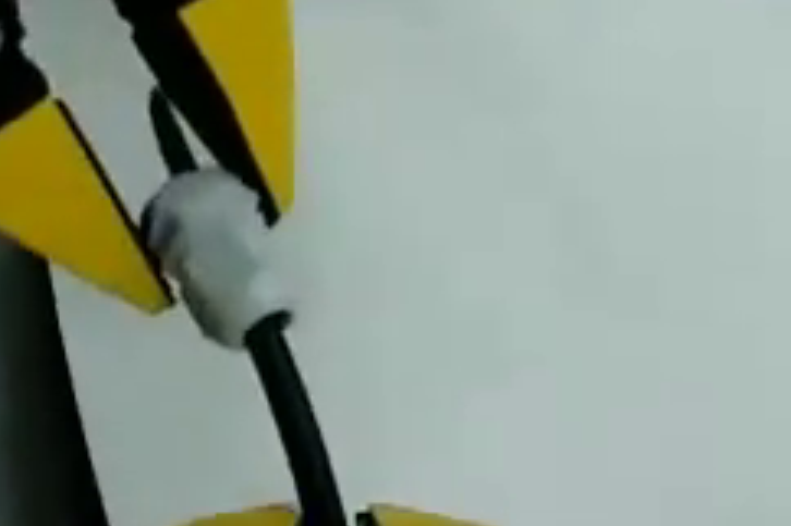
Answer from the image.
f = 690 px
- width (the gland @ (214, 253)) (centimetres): 2
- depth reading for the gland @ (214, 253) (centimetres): 11
